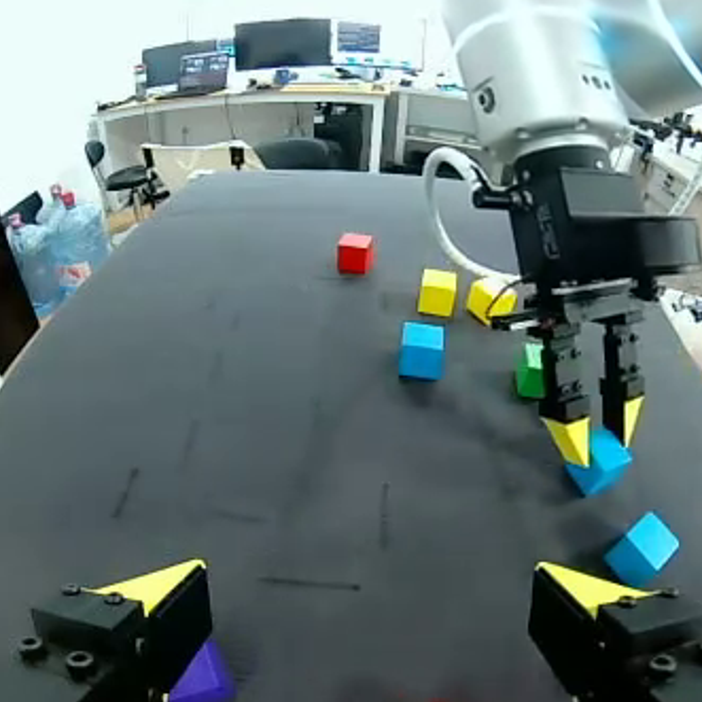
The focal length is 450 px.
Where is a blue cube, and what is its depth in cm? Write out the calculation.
Pixel: (420, 342)
Opposite edges: (419, 377), (424, 324)
Apparent size = √((424 − 419)² + (377 − 324)²) = 53 px
Actual size ≈ 4.0 cm
Depth = focal length × actual size ÷ apparent size = 450 × 4.0 ÷ 53 = 34.0 cm
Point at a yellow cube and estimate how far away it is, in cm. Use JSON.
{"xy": [440, 285], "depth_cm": 38.1}
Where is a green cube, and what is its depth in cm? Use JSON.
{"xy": [529, 380], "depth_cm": 32.1}
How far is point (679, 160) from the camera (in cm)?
157.8
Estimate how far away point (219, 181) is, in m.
0.65
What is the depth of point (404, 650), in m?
0.20
